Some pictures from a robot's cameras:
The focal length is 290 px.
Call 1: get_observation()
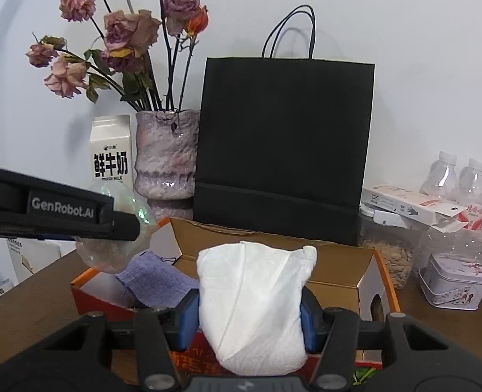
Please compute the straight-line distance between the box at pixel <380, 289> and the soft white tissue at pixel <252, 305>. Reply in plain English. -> They're about 26.0 centimeters apart.
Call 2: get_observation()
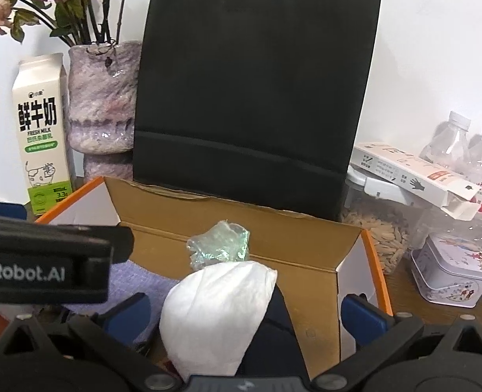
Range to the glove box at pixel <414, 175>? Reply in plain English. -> Estimated at 26.0 centimeters.
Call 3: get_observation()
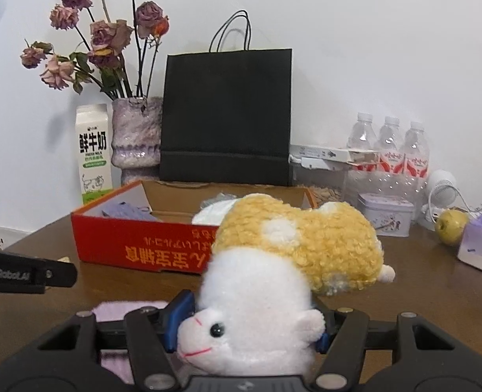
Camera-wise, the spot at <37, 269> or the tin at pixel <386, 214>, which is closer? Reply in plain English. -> It's the spot at <37, 269>.
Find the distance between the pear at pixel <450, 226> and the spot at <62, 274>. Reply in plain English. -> About 55.5 centimeters apart.
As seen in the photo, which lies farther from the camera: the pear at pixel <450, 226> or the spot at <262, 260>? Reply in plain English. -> The more distant is the pear at pixel <450, 226>.
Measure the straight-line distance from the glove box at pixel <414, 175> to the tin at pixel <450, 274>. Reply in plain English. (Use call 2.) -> Around 13.2 centimeters, point to point.
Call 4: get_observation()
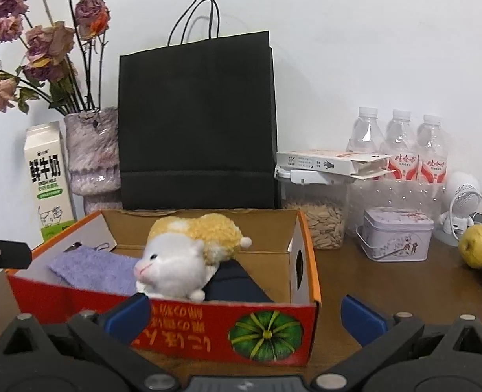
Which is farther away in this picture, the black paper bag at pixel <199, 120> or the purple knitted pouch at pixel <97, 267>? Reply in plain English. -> That's the black paper bag.
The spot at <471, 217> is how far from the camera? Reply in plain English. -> The camera is 42.4 centimeters from the spot at <471, 217>.
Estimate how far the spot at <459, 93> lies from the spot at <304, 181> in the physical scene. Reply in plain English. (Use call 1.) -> approx 33.4 centimeters
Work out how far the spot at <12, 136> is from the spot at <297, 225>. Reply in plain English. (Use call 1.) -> Approximately 97.6 centimeters.
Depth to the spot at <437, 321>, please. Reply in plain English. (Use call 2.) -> Close to 26.6 centimeters.
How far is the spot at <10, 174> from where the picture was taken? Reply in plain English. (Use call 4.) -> Roughly 64.2 centimeters from the viewpoint.
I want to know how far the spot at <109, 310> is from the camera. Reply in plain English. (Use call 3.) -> 18.2 centimeters, roughly.
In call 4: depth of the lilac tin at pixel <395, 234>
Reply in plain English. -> Its depth is about 37.4 centimeters.
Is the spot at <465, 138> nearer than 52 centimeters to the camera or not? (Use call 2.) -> Yes
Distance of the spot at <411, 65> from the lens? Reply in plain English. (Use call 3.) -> It's about 52.6 centimeters away.
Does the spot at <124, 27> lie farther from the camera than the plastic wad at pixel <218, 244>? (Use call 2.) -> Yes
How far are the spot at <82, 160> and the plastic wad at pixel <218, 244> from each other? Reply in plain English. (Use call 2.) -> Close to 27.8 centimeters.
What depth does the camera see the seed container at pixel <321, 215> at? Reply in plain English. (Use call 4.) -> I'd estimate 42.0 centimeters.
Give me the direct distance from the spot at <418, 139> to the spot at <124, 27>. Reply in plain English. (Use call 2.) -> They're about 47.6 centimeters apart.
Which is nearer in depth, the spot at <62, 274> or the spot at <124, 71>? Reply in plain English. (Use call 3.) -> Going with the spot at <62, 274>.
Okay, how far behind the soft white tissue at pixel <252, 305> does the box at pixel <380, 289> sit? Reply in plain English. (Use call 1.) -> About 19.3 centimeters.
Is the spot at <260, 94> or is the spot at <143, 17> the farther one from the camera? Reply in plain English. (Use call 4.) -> The spot at <143, 17> is further away.
